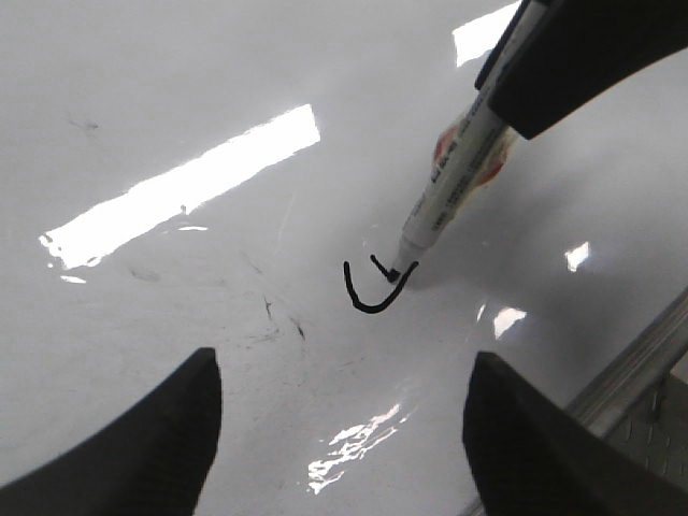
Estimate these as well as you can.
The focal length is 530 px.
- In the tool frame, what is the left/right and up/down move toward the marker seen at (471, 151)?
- right 4.9 cm / up 3.2 cm
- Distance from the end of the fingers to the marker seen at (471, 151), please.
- 11.4 cm
